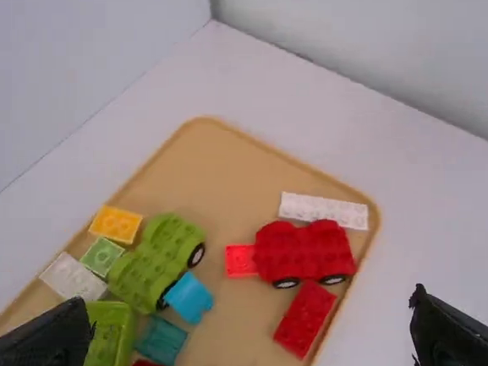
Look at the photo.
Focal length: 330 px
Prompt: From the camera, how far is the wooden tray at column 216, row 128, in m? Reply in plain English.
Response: From the viewpoint of this photo, the wooden tray at column 216, row 128 is 0.428 meters away.

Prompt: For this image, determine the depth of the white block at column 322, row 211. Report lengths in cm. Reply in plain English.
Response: Seen from the camera, the white block at column 322, row 211 lies at a depth of 36.0 centimeters.

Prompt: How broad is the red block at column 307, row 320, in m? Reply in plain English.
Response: The width across the red block at column 307, row 320 works out to 0.033 meters.

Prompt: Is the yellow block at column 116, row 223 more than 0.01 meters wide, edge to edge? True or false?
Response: True

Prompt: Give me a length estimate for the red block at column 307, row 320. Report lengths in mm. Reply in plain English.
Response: From one end to the other, the red block at column 307, row 320 is roughly 63 millimeters.

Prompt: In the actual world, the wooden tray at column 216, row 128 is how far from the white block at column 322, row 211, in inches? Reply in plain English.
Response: The real-world distance between the wooden tray at column 216, row 128 and the white block at column 322, row 211 is approximately 6.9 inches.

